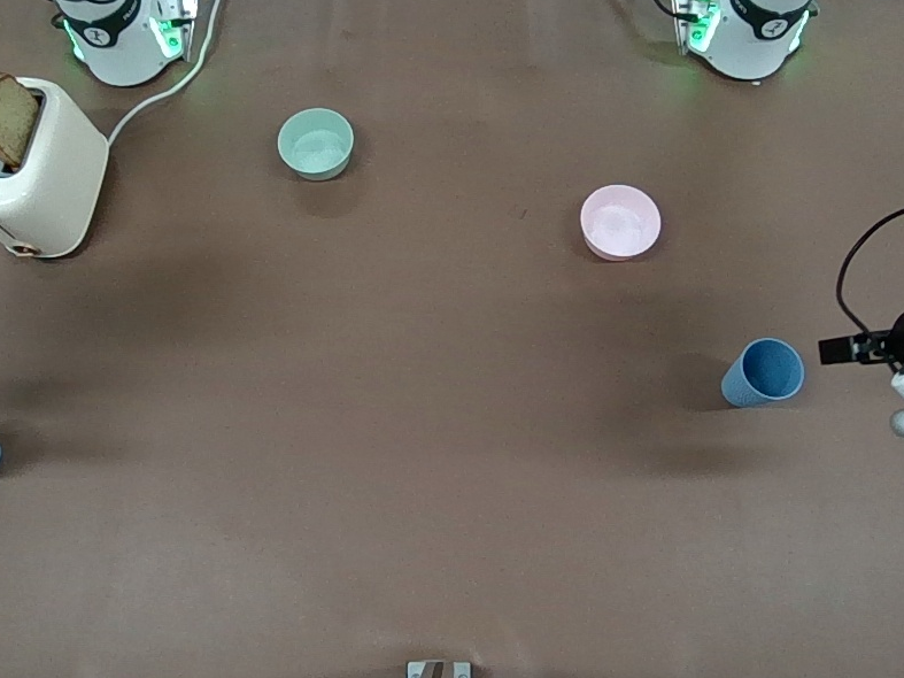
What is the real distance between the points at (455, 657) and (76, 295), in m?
0.773
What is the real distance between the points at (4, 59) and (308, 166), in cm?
59.8
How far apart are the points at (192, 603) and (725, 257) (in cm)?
91.7
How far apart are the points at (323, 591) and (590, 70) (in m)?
0.934
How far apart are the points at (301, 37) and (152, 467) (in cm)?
77.0
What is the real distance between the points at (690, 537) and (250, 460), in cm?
61.5
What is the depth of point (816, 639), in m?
0.974
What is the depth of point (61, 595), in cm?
101.1
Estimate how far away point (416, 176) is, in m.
1.227
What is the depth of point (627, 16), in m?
1.336
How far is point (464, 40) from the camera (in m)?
1.307
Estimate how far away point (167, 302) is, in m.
1.163
